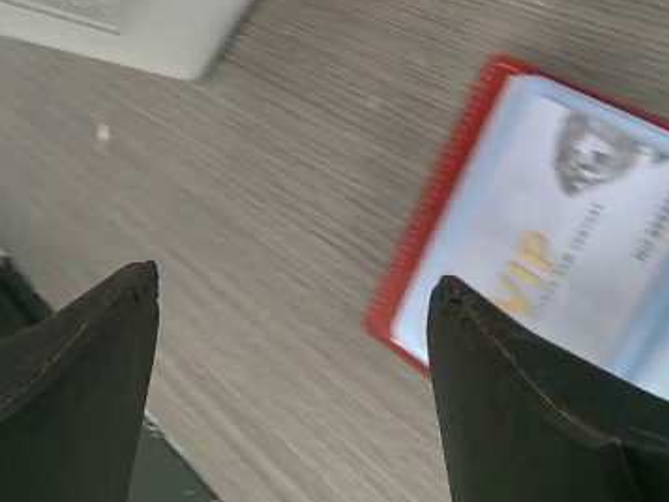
measured depth of pixel <356, 257> = 10.6 inches
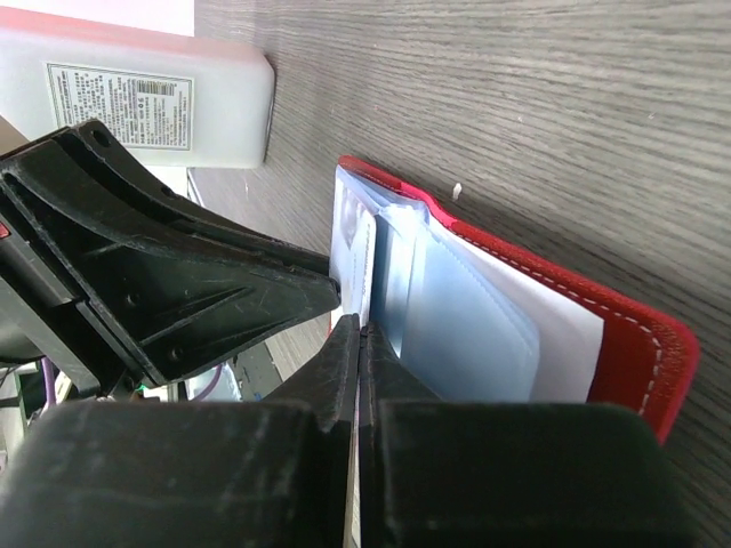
measured depth of pixel <7, 222> = 5.4 inches
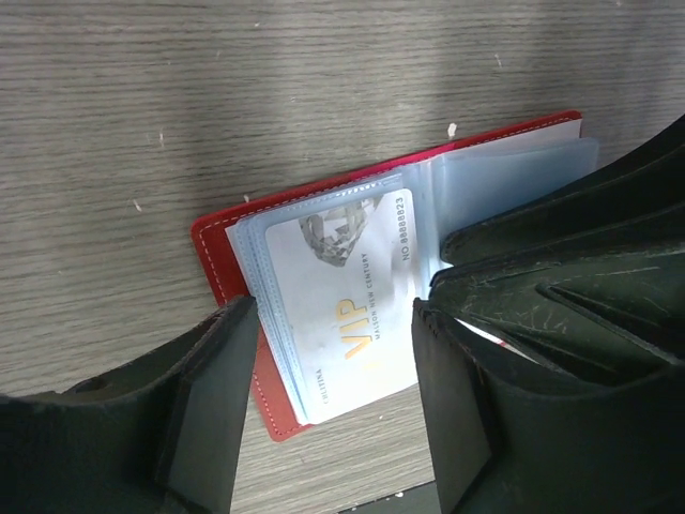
measured depth of pixel <206, 379> = 3.5 inches
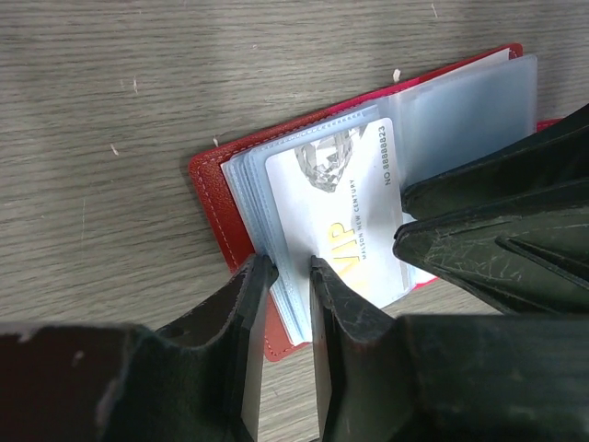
measured depth of pixel <122, 157> = 4.9 inches
